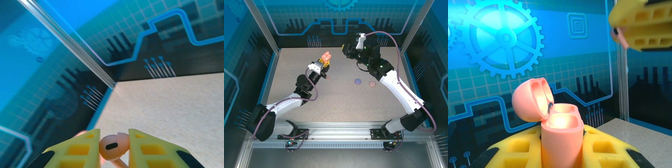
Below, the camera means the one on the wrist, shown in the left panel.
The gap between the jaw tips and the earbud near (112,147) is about 1.2 cm.
